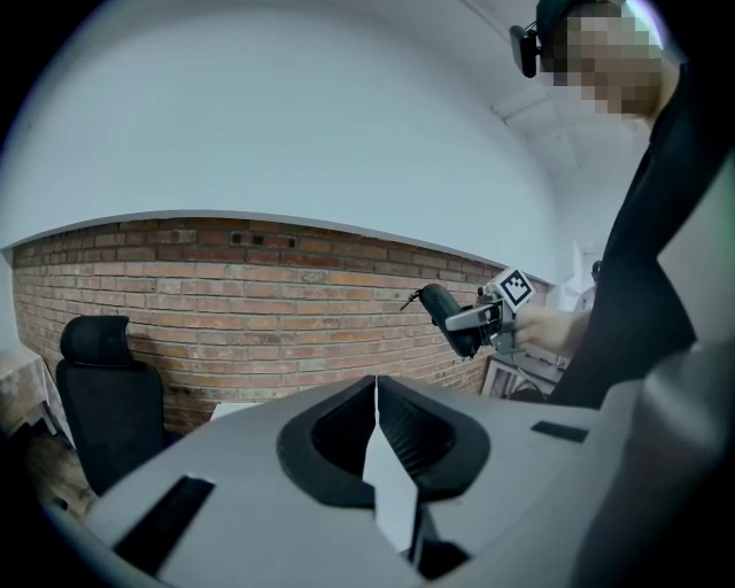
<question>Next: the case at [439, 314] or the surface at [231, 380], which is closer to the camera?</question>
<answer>Looks like the case at [439, 314].</answer>
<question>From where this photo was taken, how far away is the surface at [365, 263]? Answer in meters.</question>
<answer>0.699 m.</answer>
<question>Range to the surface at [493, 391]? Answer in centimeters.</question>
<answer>Around 133.9 cm.</answer>
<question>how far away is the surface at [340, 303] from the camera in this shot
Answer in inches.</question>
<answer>Estimated at 26.4 in.</answer>
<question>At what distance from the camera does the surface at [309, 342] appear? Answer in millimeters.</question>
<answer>The surface at [309, 342] sits about 633 mm away.</answer>
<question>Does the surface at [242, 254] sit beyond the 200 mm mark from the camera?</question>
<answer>Yes.</answer>
